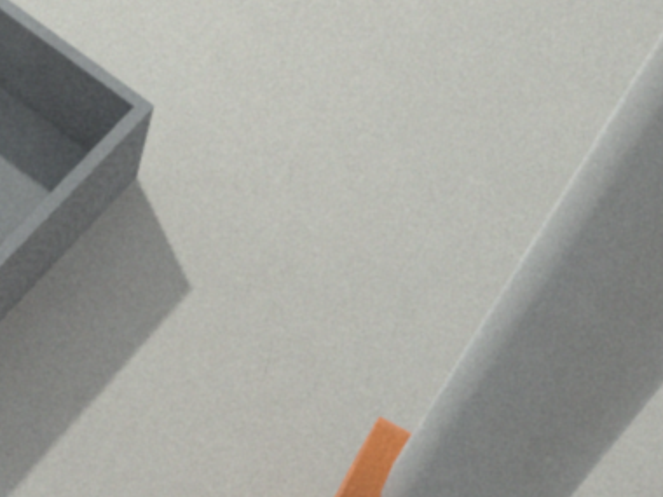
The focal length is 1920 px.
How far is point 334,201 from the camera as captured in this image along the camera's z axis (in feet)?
3.58

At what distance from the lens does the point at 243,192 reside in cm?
108.0

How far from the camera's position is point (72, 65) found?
3.318ft

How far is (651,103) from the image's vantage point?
22.27 inches

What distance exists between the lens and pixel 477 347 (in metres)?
0.70

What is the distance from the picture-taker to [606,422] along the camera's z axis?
676 mm
